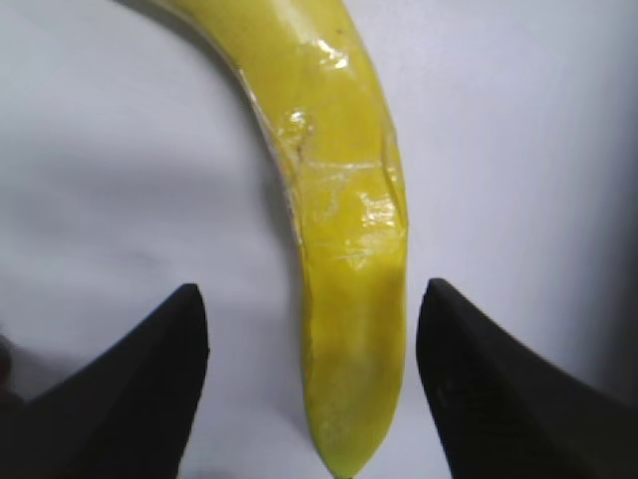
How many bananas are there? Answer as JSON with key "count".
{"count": 1}
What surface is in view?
a plain, pale surface
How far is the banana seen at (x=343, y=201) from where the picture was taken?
Roughly 12.0cm.
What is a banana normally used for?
eating as a fruit
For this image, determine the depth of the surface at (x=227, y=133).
Roughly 14.1cm.
